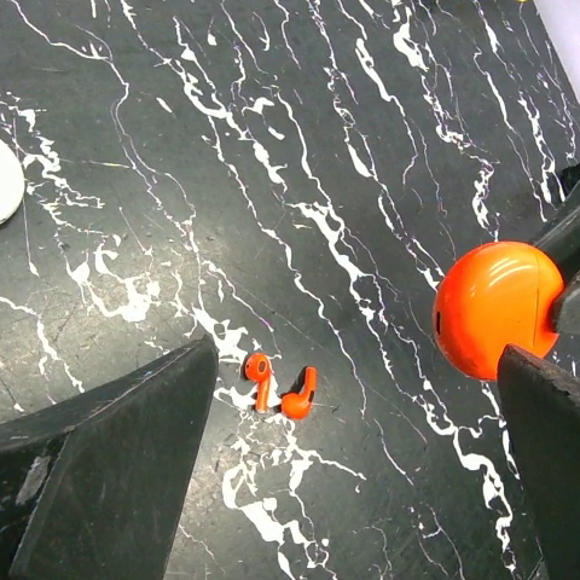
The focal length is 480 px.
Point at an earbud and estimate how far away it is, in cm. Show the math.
Location: (297, 404)
Edge pixels: (286, 416), (316, 379)
Size in the image = sqrt((316 - 286)^2 + (416 - 379)^2) = 48 px
Actual size: about 2.7 cm
Depth = focal length * actual size / size in the image = 480 * 2.7 / 48 = 27.0 cm
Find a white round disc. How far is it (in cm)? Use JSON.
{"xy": [1, 169], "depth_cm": 21.1}
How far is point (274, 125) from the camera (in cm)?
30.8
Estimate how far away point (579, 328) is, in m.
0.16
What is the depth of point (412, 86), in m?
0.39
